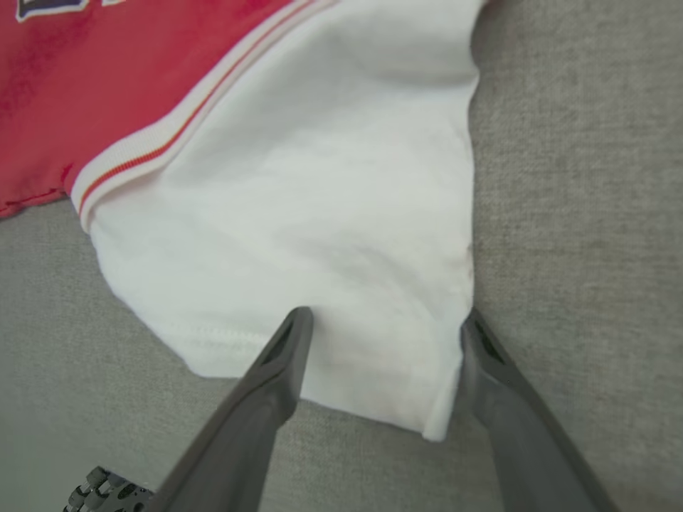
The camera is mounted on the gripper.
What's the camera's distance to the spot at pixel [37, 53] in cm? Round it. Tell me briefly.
The spot at pixel [37, 53] sits about 17 centimetres away.
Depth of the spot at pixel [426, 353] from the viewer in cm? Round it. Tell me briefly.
9 centimetres from the camera.
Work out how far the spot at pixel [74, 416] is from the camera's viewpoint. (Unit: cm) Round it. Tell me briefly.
I'd say 17 centimetres.
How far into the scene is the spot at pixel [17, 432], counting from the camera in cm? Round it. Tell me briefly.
Somewhere near 20 centimetres.
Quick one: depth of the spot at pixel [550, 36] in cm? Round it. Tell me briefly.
Approximately 8 centimetres.
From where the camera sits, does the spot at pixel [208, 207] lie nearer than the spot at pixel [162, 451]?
yes
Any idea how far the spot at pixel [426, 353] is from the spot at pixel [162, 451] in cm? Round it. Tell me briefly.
About 12 centimetres.
